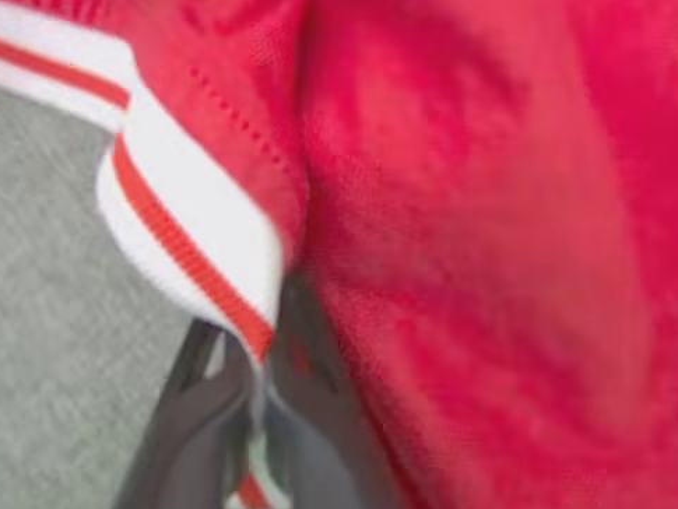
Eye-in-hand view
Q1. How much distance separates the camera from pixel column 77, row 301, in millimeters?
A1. 108 millimeters.

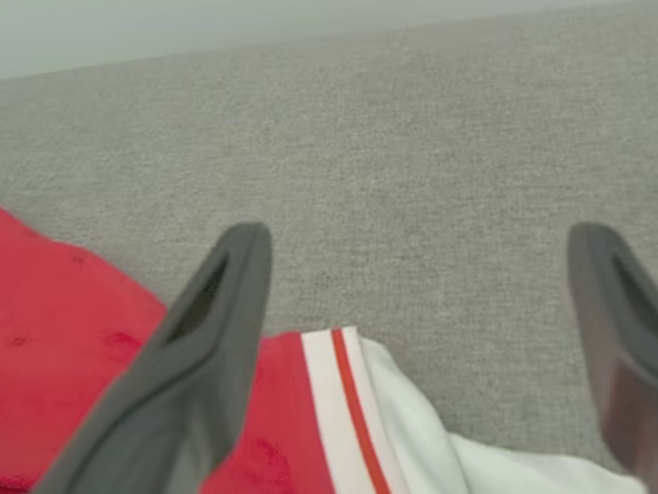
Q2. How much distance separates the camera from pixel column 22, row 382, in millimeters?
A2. 277 millimeters.

